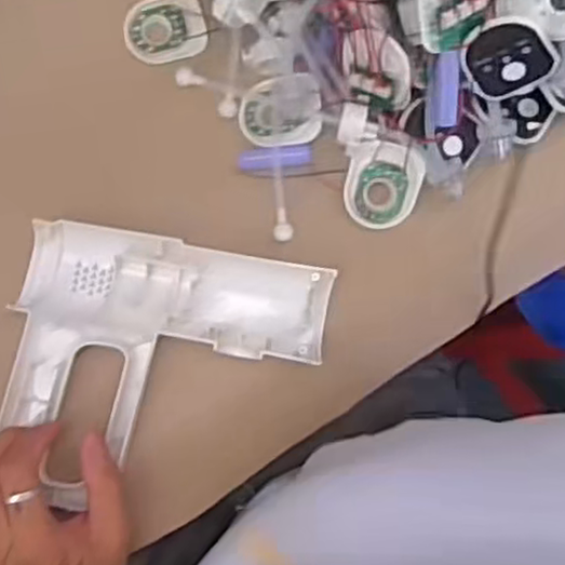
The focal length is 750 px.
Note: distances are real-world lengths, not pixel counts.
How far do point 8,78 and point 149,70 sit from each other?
0.374ft

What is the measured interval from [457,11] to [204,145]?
0.220 meters

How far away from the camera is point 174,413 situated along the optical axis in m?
0.521

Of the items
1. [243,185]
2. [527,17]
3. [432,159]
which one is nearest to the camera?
[527,17]

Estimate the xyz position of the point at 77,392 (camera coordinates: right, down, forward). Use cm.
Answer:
(-14.1, 7.6, 50.7)

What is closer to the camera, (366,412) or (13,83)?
(13,83)

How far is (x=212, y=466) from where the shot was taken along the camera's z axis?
53.8 centimetres

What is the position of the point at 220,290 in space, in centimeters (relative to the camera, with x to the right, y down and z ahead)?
(-4.2, 0.5, 51.4)

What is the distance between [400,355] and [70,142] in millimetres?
283

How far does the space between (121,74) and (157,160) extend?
71mm

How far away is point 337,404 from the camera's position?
561 mm

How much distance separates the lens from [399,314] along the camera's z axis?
54.9 centimetres

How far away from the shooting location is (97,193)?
55.2cm

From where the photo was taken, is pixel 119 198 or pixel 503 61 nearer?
pixel 503 61

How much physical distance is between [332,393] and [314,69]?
231 mm

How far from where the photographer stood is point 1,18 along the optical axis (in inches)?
18.94

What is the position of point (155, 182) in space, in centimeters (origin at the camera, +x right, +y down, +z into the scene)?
(-10.0, -7.9, 58.3)

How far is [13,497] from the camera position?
421 mm

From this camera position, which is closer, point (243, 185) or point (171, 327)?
point (171, 327)

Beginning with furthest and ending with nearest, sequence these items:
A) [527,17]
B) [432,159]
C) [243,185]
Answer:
[243,185] → [432,159] → [527,17]

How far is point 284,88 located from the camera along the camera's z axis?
1.617 feet

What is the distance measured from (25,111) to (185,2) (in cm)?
14.1

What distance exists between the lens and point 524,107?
0.540 metres
